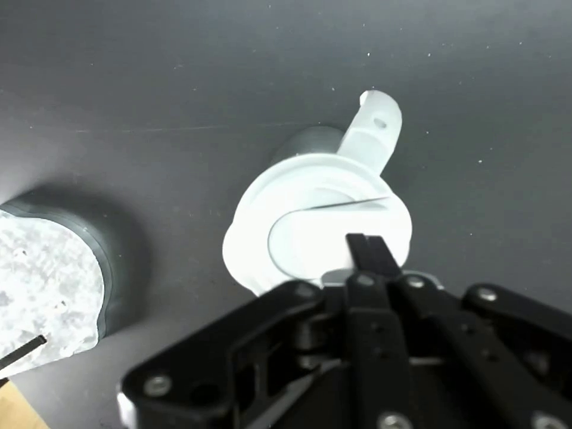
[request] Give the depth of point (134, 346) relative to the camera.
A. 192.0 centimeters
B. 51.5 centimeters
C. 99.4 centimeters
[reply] B
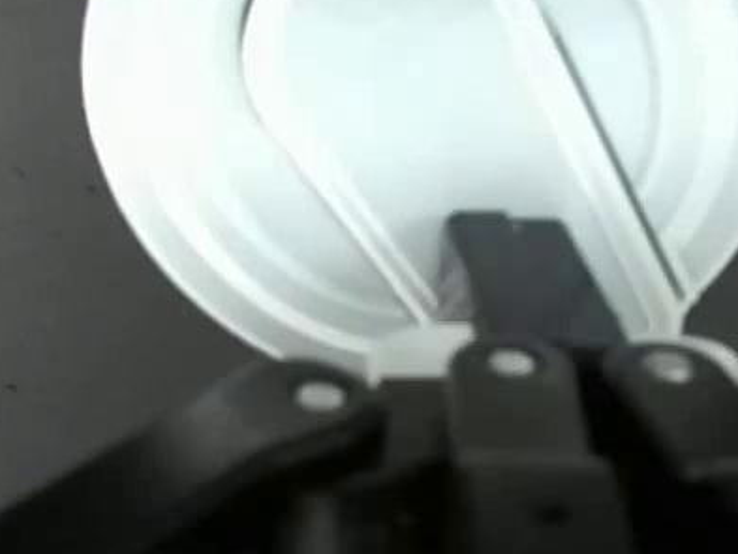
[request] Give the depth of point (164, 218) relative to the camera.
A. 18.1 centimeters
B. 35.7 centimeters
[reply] A
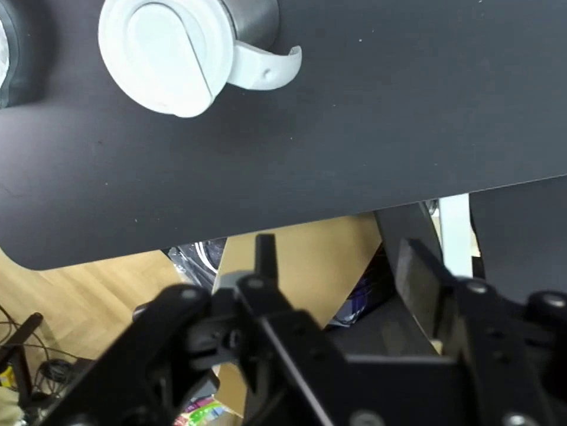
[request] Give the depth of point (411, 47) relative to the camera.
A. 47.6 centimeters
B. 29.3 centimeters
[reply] A
